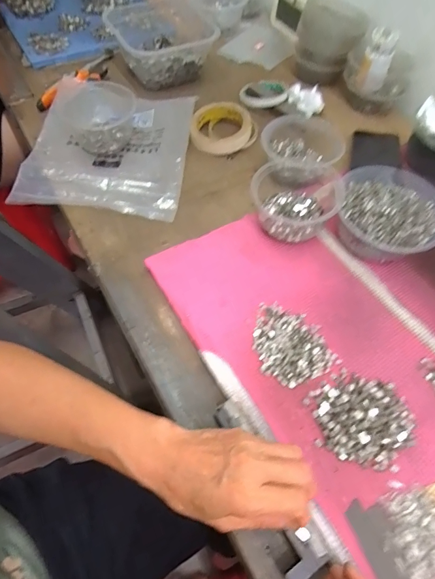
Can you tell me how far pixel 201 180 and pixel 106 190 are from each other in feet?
0.457

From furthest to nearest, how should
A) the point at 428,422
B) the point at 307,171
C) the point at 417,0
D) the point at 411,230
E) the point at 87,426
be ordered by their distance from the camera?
the point at 417,0 → the point at 307,171 → the point at 411,230 → the point at 428,422 → the point at 87,426

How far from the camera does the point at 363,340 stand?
417mm

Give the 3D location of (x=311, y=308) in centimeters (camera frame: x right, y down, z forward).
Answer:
(11.1, 2.3, 43.0)

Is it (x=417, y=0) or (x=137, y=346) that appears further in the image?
(x=417, y=0)

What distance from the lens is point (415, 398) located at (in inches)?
15.14

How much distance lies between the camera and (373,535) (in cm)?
32.0

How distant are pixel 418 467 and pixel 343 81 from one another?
648mm

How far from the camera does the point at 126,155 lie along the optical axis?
56.7cm

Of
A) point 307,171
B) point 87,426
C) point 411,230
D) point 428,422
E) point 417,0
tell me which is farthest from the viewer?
point 417,0

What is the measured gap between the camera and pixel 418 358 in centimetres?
40.6

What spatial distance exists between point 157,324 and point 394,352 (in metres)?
0.271

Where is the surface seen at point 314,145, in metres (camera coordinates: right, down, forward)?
(0.159, -0.236, 0.596)

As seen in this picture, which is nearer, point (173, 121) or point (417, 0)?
point (173, 121)

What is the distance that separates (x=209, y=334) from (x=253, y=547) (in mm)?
204

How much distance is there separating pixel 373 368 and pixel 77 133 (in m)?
0.541

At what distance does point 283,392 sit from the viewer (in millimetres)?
382

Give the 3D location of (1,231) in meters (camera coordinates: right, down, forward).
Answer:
(-0.433, -0.116, 0.732)

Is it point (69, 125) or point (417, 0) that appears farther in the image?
point (417, 0)

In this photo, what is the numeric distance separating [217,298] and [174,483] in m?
0.211

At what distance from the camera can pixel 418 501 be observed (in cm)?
33.2

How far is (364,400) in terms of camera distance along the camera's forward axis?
363 millimetres

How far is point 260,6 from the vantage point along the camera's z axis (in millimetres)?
786
